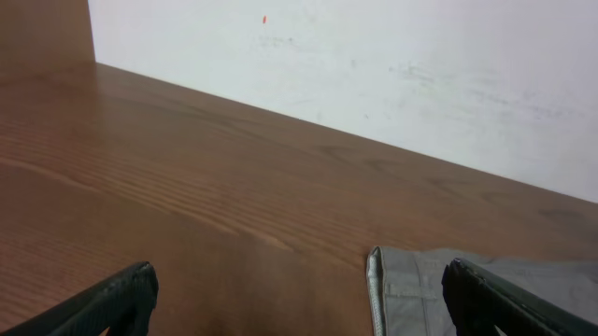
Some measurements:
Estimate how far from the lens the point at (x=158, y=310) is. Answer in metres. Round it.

0.23 metres.

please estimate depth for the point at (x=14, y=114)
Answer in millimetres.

405 millimetres.

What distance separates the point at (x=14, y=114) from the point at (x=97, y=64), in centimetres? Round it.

24 centimetres.

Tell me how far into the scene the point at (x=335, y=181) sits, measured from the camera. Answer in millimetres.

448 millimetres.

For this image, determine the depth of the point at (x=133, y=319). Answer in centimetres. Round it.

8 centimetres.

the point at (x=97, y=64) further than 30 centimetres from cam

Yep.

